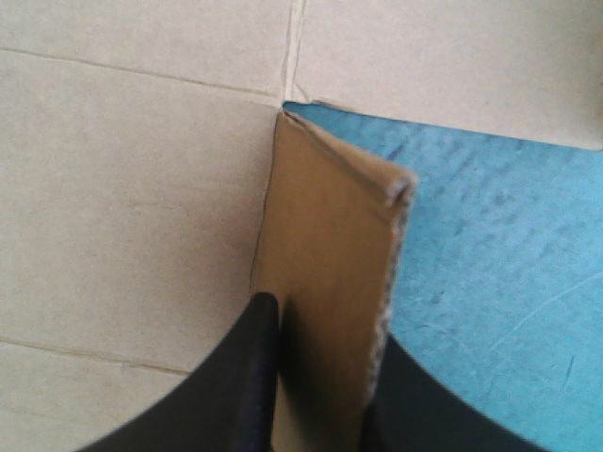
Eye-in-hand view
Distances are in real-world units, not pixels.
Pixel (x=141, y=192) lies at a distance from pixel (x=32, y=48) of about 53 millimetres.
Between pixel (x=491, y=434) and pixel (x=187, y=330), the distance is 120 millimetres.
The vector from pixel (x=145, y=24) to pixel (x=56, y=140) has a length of 47 millimetres.
